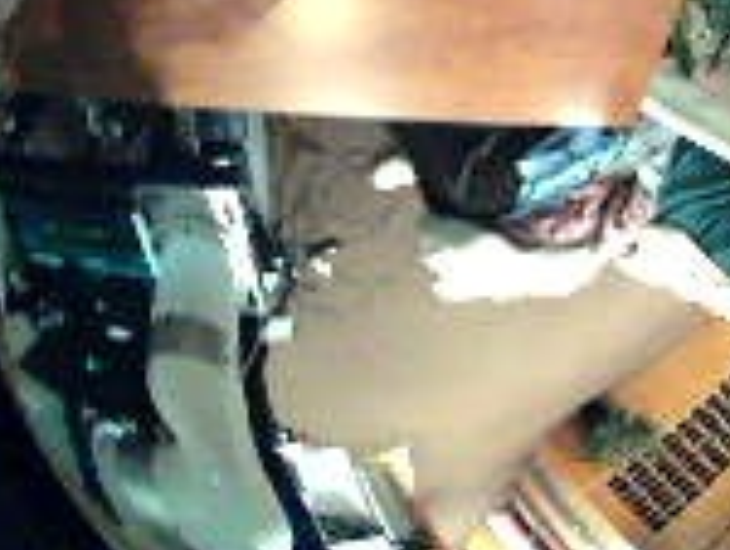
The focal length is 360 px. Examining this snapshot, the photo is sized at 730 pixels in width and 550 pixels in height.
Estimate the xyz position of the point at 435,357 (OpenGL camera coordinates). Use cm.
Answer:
(35.1, -45.8, -220.0)

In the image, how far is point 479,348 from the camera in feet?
7.402

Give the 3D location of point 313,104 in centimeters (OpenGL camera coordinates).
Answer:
(-5.2, 13.3, -31.7)

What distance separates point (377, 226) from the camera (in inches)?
56.08

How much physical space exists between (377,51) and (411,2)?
0.161ft

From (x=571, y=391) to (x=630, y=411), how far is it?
1083mm

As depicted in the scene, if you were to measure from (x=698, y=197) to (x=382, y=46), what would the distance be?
0.741m

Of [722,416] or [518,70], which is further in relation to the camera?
[722,416]

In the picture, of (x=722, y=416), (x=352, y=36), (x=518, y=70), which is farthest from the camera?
(x=722, y=416)

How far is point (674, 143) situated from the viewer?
21.00 inches

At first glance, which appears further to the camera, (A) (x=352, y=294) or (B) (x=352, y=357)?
(B) (x=352, y=357)

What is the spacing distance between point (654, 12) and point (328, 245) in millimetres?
935

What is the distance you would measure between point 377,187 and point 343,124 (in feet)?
0.856

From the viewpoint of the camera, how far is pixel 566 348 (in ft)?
8.796

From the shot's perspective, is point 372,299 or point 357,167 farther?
point 372,299

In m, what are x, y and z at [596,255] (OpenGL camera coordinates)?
(0.405, 0.011, -0.607)

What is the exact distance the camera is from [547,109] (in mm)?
334

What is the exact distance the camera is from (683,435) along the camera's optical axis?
3476 mm

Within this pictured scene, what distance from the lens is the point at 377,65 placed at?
29.3cm

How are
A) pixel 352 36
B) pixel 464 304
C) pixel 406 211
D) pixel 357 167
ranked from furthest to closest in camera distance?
pixel 464 304 > pixel 406 211 > pixel 357 167 > pixel 352 36

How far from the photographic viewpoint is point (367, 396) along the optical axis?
2.334 meters

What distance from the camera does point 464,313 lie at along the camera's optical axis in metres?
1.953

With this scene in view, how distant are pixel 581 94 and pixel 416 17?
21.0cm
